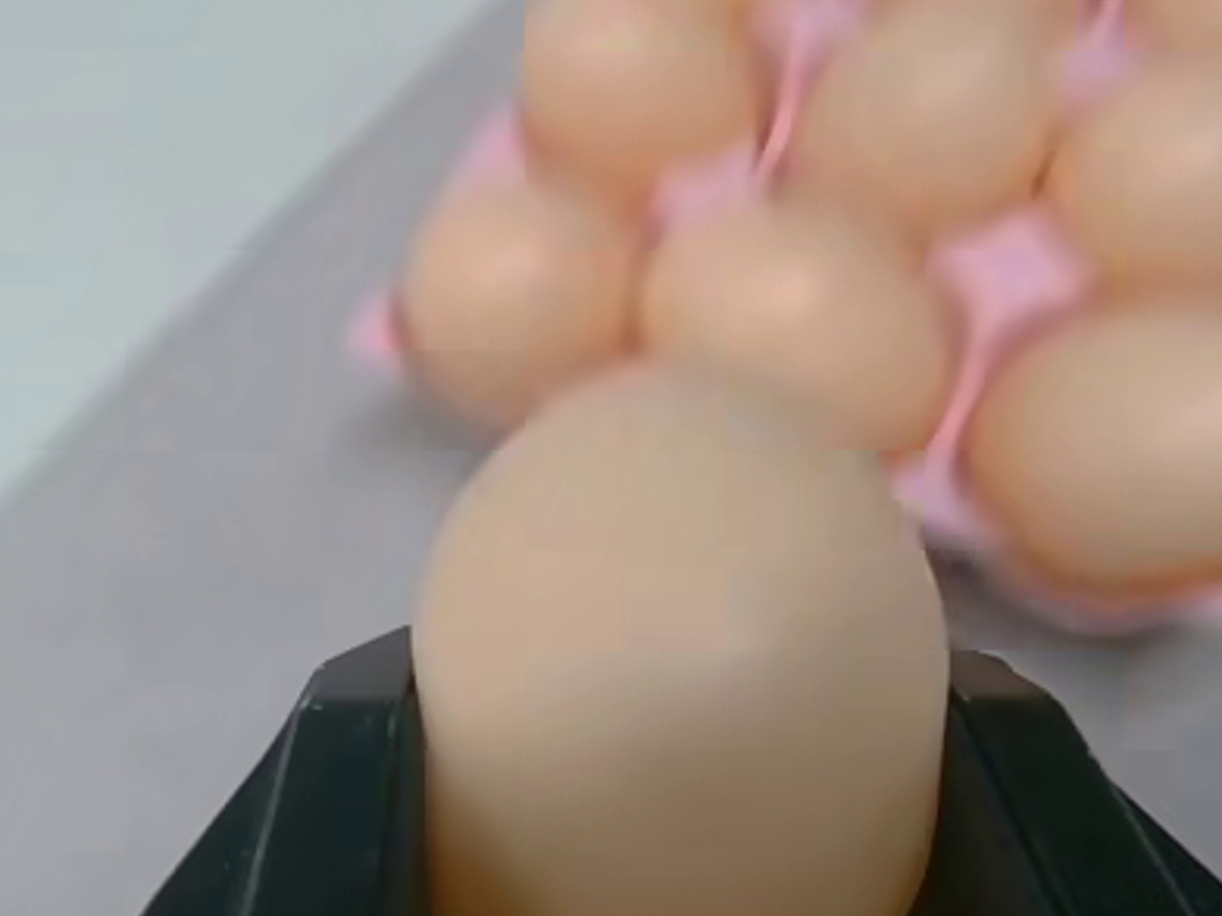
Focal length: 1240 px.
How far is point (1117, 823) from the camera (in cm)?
7.0
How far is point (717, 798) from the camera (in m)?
0.07
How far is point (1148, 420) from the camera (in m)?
0.14
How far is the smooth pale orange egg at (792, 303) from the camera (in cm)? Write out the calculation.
Real size ≈ 4.2 cm
Endpoints: (662, 244), (952, 377)
Size in pixels = sqrt((952 - 662)^2 + (377 - 244)^2) = 319 px
Distance from the camera = focal length * real size / size in pixels = 1240 * 4.2 / 319 = 16.3 cm
